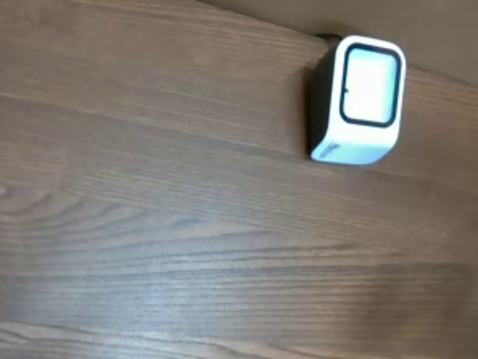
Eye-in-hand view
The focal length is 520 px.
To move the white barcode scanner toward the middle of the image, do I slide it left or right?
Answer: left
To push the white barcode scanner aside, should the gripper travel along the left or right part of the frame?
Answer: right
